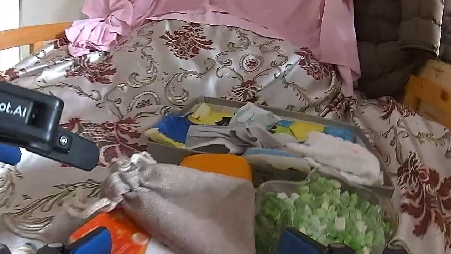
Is the grey drawstring pouch on the right-hand or left-hand side of the orange-and-white box at (125, 249) in this picture?
a: left
b: right
b
Given the location of the grey drawstring pouch at (193, 207), what camera-frame translation (left/right, up/down, forward/back) would bring the grey tray at (157, 146) to it?
a: 5.1 cm left / 6.2 cm up / 13.9 cm back
b: 5.1 cm left / 6.2 cm down / 13.9 cm back
c: 5.1 cm right / 6.2 cm down / 13.9 cm back
d: 5.1 cm right / 6.2 cm up / 13.9 cm back
c
Seen from the camera, does the orange-and-white box at (125, 249) have to move closer or farther to get over to the grey tray at (157, 146)?
a: closer
b: farther
b
The grey tray at (157, 146) remains still. In the picture, must the orange-and-white box at (125, 249) travel down or up to get to it?
a: down
b: up
b
